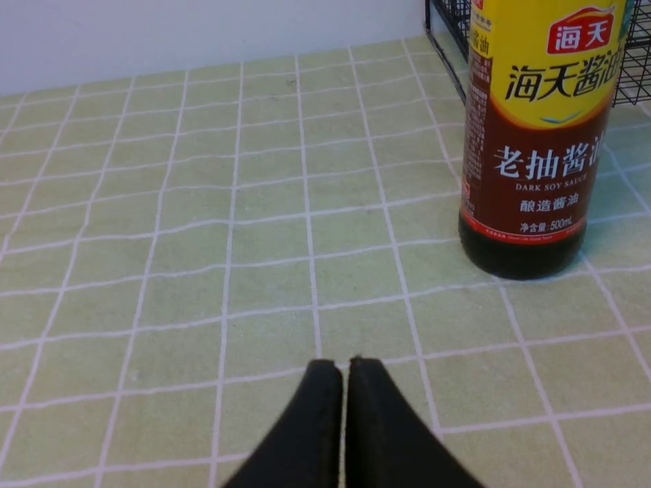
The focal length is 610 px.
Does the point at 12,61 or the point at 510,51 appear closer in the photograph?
the point at 510,51

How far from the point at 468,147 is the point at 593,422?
5.38 inches

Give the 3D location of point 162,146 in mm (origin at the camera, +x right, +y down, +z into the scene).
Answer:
(-123, -74, 466)

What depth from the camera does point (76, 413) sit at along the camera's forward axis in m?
0.288

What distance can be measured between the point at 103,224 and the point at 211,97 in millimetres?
168

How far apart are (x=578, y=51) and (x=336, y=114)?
25.7 cm

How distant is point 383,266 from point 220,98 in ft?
0.819

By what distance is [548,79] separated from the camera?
0.804 feet

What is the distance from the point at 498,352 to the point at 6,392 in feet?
0.784

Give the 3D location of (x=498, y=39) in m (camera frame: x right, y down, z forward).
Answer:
(0.069, -0.081, 0.244)

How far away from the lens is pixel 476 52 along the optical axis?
0.263 meters

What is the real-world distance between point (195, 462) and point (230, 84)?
356mm

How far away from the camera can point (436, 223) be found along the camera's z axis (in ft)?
1.195

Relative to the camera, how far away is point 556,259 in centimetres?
31.3

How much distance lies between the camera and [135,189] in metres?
0.425

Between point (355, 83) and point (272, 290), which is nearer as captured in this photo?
point (272, 290)

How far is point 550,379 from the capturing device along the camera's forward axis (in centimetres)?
27.5

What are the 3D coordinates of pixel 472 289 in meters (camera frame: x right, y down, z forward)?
(0.078, 0.024, 0.321)

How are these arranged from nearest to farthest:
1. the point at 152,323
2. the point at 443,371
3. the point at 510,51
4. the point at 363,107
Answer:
the point at 510,51 < the point at 443,371 < the point at 152,323 < the point at 363,107

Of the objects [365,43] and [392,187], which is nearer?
[392,187]

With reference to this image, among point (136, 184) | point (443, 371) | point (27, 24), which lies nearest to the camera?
point (443, 371)

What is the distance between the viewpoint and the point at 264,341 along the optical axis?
309 millimetres

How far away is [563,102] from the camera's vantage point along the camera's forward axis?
0.822ft
